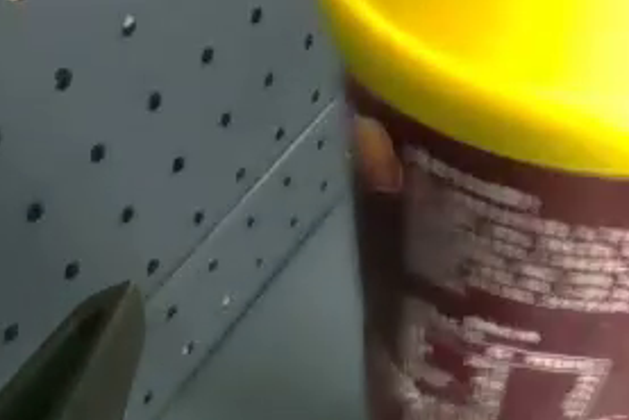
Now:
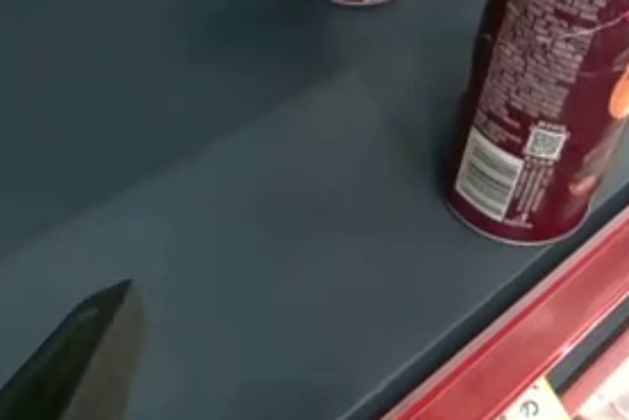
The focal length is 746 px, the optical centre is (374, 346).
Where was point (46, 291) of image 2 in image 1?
out of view
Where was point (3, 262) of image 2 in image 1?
out of view
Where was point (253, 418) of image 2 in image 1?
out of view
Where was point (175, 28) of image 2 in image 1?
out of view
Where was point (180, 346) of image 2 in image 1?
out of view
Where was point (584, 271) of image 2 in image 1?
out of view
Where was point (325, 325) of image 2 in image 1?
out of view
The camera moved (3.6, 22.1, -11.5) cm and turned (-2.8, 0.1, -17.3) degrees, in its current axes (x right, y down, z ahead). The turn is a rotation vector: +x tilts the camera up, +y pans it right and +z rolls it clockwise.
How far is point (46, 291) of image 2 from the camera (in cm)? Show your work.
Match in image 1: out of view, so can't triangulate
Estimated depth ≈ 26.7 cm
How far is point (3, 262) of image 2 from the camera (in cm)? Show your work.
Match in image 1: out of view, so can't triangulate
Estimated depth ≈ 27.2 cm
